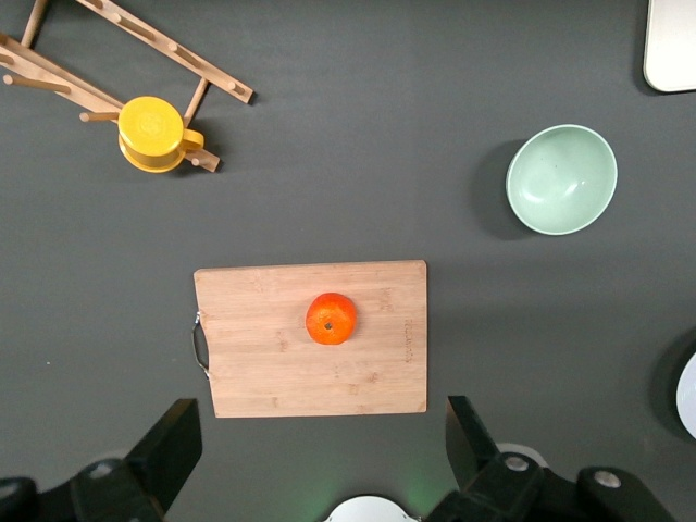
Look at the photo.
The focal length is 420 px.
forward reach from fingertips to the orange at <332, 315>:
388 millimetres
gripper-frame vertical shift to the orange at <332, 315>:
down 38 millimetres
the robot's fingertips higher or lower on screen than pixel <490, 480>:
higher
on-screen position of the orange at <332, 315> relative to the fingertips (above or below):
above
